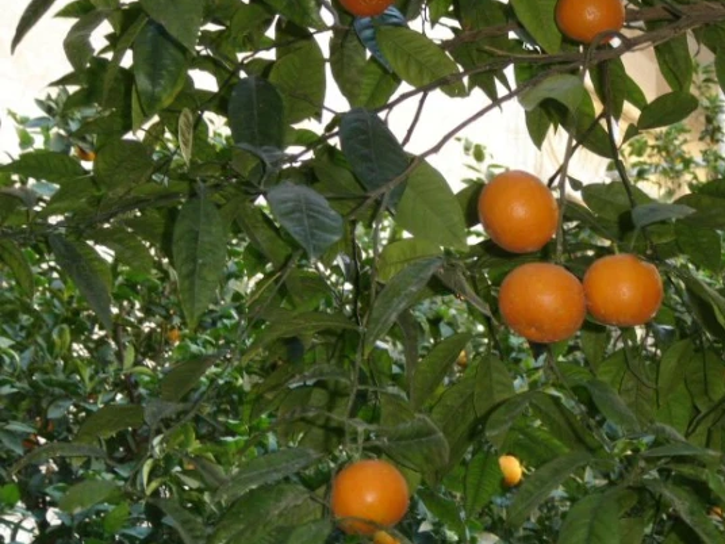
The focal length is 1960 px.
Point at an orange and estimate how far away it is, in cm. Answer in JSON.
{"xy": [543, 302], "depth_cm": 153.0}
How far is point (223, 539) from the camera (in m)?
1.464
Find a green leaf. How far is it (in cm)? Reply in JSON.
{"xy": [199, 256], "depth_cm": 155.0}
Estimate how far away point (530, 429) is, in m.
1.910
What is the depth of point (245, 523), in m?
1.465
